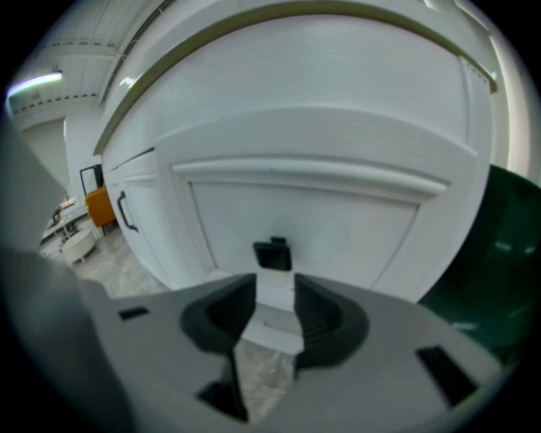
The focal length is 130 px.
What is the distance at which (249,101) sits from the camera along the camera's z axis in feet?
0.23

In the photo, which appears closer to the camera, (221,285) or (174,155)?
(221,285)

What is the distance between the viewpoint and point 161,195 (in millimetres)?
143

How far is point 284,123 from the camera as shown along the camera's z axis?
0.07 metres

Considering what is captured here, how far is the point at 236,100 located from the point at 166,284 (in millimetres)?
620

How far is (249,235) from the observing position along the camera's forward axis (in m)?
0.12

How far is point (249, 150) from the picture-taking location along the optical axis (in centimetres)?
8.4

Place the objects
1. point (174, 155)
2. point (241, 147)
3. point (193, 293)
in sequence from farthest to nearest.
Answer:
point (174, 155)
point (241, 147)
point (193, 293)

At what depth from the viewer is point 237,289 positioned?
75 mm

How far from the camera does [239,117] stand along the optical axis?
3.02 inches

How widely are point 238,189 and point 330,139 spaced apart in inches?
3.03

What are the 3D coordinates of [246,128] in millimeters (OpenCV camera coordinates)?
(-18, -60, 78)

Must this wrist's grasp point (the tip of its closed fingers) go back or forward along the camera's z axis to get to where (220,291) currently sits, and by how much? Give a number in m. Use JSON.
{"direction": "back", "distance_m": 0.039}

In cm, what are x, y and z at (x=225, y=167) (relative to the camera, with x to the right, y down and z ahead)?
(-3.6, -3.5, 9.1)

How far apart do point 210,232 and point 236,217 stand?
4.6 centimetres

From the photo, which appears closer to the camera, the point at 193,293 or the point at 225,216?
the point at 193,293

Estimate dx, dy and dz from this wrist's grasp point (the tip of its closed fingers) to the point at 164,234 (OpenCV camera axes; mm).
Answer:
(-192, -15, 86)

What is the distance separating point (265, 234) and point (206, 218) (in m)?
0.07

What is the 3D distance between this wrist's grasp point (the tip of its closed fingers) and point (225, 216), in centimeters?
6.4

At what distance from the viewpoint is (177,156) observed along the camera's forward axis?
10.5 centimetres

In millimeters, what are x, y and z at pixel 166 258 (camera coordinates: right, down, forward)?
(-247, 104, 239)

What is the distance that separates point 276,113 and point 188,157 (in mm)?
88

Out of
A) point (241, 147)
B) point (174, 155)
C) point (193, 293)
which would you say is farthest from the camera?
point (174, 155)

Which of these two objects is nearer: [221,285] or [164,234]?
[221,285]

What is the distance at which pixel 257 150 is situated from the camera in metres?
0.08

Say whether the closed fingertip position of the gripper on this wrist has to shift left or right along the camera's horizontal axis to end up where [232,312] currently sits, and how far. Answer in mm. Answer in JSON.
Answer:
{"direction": "left", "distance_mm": 18}

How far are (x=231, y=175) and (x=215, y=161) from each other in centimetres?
1.9
